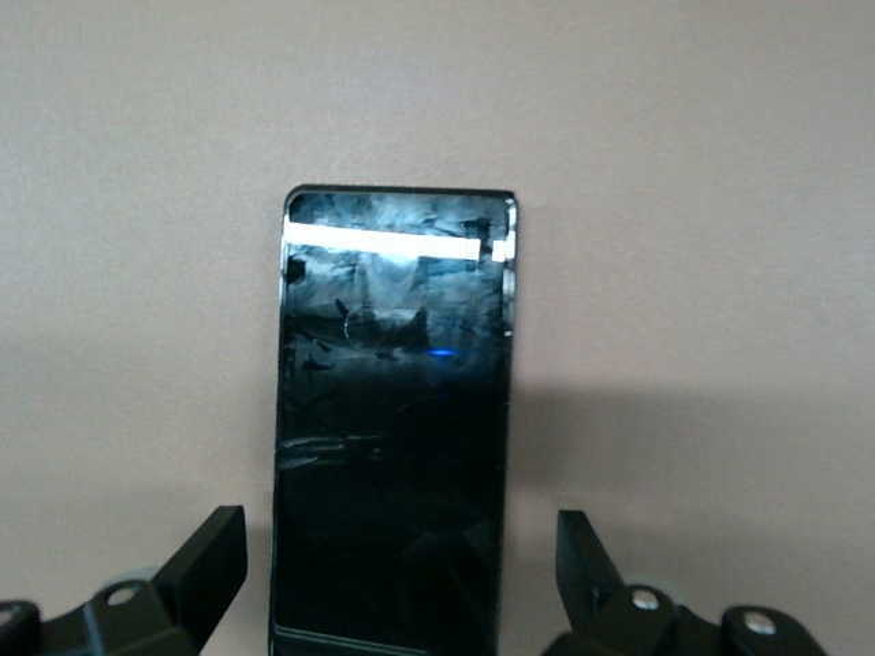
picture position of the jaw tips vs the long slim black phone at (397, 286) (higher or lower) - Lower
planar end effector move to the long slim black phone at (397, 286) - Left by 0.2 cm; up by 7.3 cm
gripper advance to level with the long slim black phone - 0.5 cm
